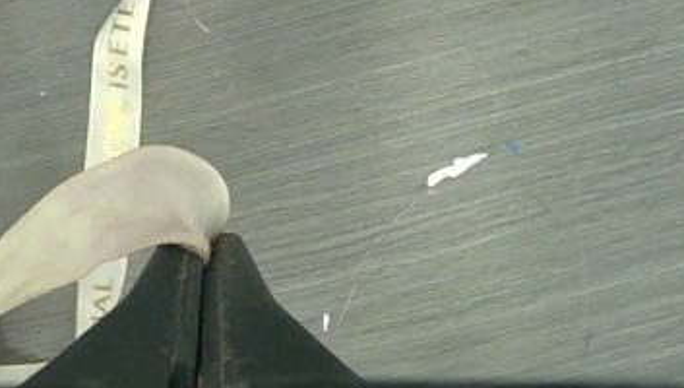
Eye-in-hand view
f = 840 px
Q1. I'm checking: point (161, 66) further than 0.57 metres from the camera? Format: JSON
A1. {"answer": false}

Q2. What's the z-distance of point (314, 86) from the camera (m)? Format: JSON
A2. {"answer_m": 0.376}

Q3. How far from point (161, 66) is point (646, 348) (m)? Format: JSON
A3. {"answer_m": 0.255}

